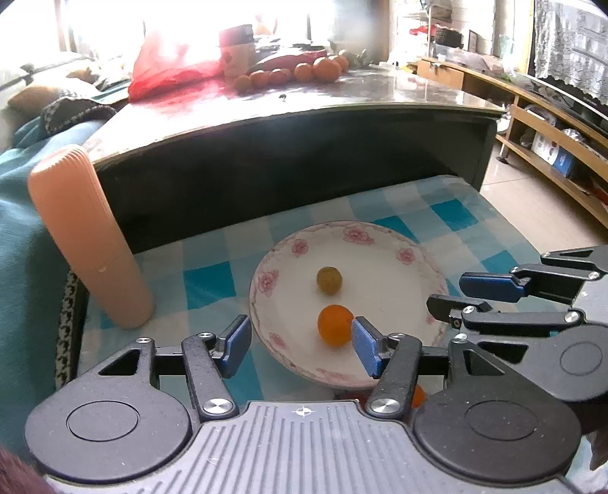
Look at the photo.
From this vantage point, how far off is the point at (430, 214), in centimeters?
36.3
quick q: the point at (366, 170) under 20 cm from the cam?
No
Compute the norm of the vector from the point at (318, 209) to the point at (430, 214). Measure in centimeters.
15.6
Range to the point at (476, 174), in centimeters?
43.7
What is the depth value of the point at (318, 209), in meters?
0.369
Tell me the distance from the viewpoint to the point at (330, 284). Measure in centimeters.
27.1
